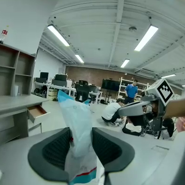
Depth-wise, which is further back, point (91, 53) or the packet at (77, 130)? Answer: Point (91, 53)
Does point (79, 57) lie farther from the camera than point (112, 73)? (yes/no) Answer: No
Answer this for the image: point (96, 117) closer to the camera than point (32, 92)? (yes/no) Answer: Yes
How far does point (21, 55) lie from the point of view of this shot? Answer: About 58 cm
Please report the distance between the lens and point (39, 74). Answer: About 344 cm
